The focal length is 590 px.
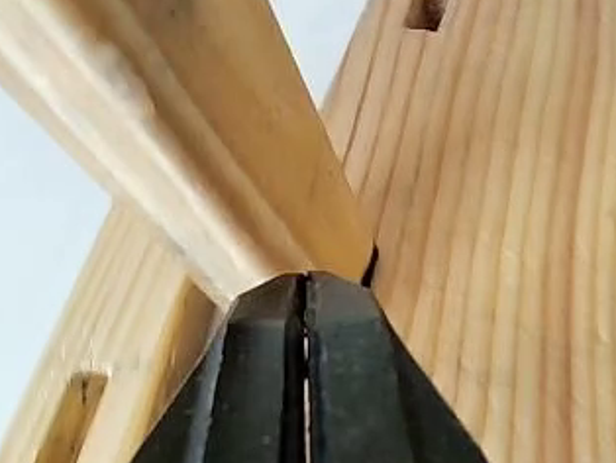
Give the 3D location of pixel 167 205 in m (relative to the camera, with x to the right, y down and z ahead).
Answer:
(-0.022, -0.004, 0.093)

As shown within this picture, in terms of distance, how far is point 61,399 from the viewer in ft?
0.441

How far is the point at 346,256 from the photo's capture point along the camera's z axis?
132 millimetres

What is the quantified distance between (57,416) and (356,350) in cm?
9.1

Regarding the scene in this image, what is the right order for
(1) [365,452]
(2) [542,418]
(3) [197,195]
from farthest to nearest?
(2) [542,418] > (3) [197,195] > (1) [365,452]

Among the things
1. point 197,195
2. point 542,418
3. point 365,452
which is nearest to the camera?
point 365,452

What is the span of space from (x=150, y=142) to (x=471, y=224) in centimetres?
9.5

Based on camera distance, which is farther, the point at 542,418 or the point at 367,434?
the point at 542,418

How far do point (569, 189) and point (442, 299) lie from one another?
0.155ft

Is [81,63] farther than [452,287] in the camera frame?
No

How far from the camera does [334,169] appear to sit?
0.419 feet

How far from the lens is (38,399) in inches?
5.32

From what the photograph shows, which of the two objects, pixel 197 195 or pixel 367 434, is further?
pixel 197 195

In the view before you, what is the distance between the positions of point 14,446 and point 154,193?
0.078 metres

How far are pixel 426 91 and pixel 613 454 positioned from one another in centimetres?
11.4

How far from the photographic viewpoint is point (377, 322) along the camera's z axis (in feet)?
0.249

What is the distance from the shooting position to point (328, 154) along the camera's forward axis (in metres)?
0.125

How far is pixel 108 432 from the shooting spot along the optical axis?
0.418 ft

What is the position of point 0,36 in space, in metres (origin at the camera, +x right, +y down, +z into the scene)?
(-0.037, -0.023, 0.071)

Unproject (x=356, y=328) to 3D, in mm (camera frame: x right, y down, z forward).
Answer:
(6, 12, 76)

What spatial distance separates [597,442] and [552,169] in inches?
2.87

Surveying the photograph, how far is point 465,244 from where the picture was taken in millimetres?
147

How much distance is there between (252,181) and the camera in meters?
0.097
